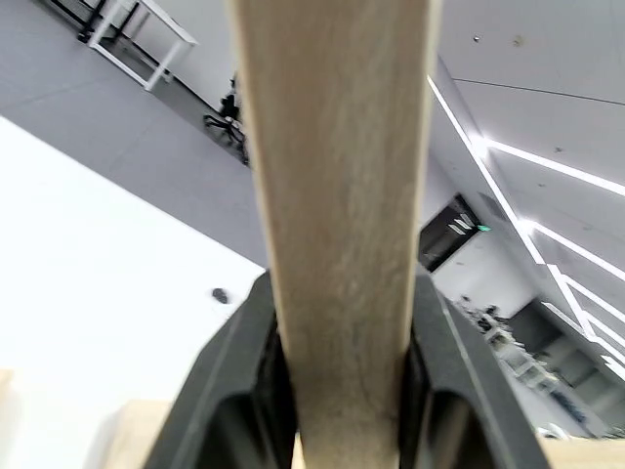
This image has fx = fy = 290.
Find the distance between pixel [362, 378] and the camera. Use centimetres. 5.8 centimetres
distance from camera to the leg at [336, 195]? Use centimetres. 5.0 centimetres
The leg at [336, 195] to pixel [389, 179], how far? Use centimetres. 0.9 centimetres
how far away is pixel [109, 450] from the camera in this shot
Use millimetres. 217 millimetres
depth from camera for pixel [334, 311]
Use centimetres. 5.4 centimetres
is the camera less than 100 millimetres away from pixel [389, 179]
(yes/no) yes
